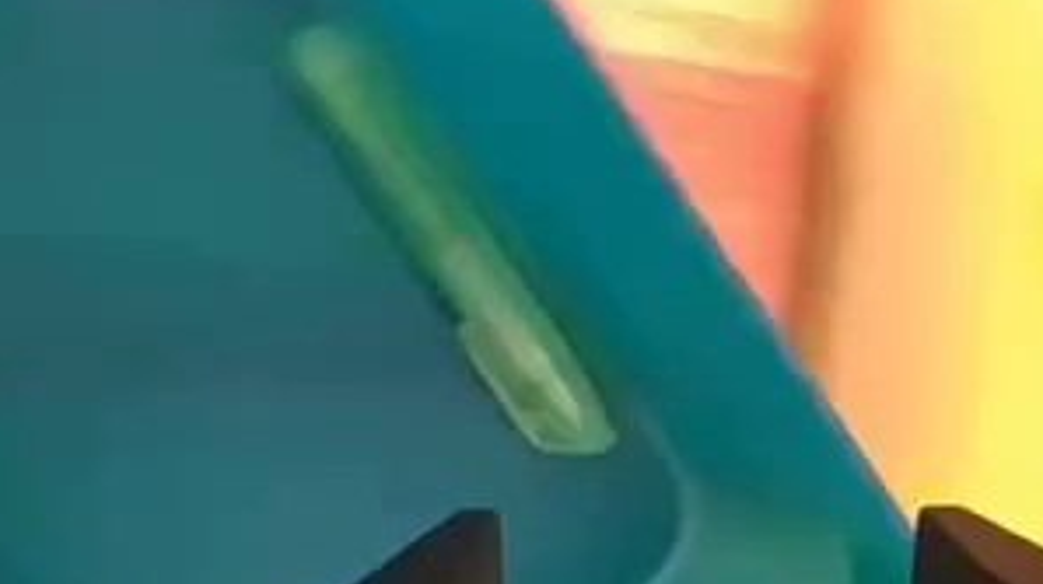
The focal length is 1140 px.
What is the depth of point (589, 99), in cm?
14.8
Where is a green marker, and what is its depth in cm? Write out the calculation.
Position in the image: (509, 337)
Opposite edges: (307, 28), (584, 453)
Span in the image = √((584 - 307)² + (453 - 28)²) = 507 px
Actual span ≈ 8.8 cm
Distance from the camera = focal length × actual span / span in the image = 1140 × 8.8 / 507 = 19.8 cm
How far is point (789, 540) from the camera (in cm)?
20.4
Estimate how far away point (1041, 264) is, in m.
0.256
